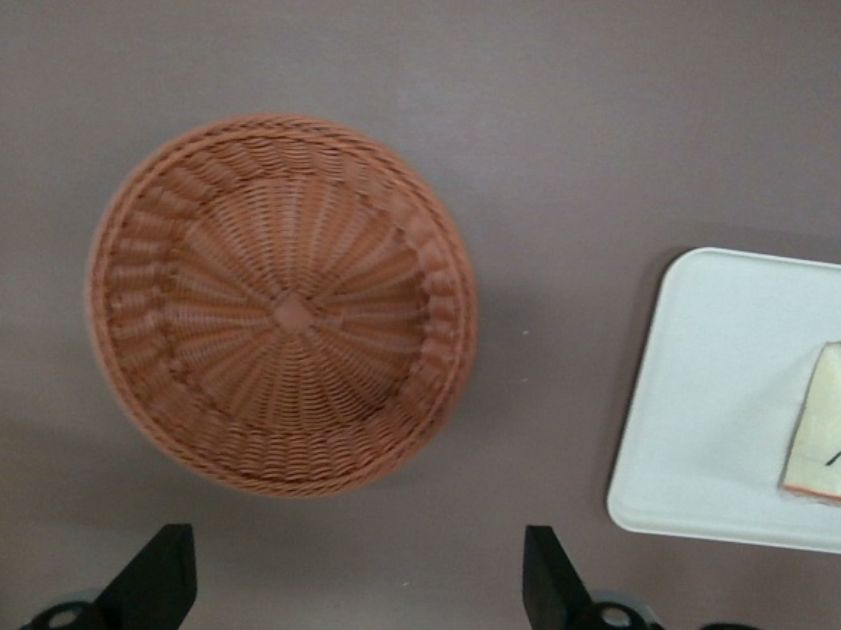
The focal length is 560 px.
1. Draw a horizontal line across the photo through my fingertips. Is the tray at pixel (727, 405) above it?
Yes.
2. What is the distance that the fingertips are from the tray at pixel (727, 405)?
Around 45.0 cm to the tray.
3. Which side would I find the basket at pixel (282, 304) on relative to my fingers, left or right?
Left, no doubt.
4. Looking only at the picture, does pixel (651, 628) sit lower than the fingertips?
Yes.
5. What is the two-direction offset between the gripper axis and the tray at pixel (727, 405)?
It's 30.2 cm right and 4.9 cm down in the gripper's frame.
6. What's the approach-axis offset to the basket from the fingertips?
About 31.3 cm along the axis.
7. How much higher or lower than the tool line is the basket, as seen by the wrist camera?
Moving 4.3 cm up aligns it.
